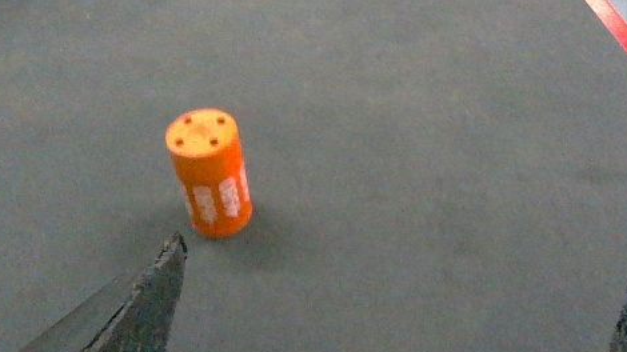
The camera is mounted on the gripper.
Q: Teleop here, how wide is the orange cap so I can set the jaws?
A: 4.2cm
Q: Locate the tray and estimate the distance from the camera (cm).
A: I don't see any tray in this image.
